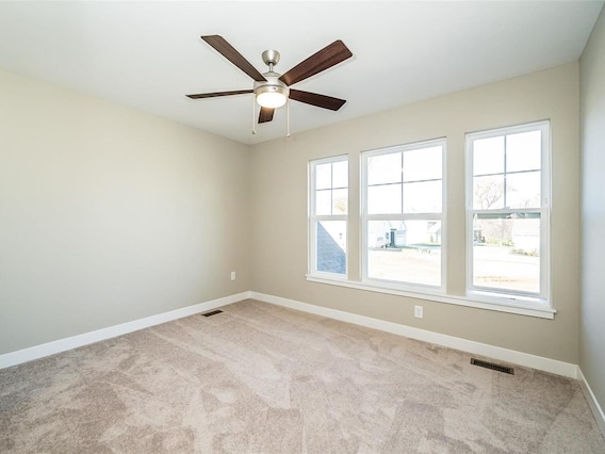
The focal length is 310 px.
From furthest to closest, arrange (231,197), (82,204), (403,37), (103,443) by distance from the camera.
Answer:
1. (231,197)
2. (82,204)
3. (403,37)
4. (103,443)

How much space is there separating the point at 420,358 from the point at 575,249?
1.55 m

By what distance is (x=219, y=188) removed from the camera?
449 centimetres

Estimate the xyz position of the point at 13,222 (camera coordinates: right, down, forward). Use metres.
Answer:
(-2.54, -0.04, 2.64)

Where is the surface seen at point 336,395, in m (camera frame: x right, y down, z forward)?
(0.24, 1.24, 2.31)

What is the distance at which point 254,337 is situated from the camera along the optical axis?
332cm

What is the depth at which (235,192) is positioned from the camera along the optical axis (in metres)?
4.75

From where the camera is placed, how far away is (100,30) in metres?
2.15

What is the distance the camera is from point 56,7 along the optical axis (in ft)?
6.39

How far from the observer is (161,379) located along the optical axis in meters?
2.45

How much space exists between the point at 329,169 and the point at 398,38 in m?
2.02

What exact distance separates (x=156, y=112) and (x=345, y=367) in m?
3.38

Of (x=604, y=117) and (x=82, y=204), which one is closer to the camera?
(x=604, y=117)

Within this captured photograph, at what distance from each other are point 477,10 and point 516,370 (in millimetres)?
2777

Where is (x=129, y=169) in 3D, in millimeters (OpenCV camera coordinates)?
(-1945, -640, 3422)

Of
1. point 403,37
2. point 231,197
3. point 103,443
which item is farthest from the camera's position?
point 231,197

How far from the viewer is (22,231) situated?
8.84 feet

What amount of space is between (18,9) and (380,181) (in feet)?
11.2

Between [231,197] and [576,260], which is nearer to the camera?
[576,260]

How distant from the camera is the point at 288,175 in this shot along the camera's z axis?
4.50 m

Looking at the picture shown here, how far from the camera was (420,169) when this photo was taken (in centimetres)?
346

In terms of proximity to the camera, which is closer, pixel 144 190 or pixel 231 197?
pixel 144 190

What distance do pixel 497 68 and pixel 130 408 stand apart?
3891 millimetres
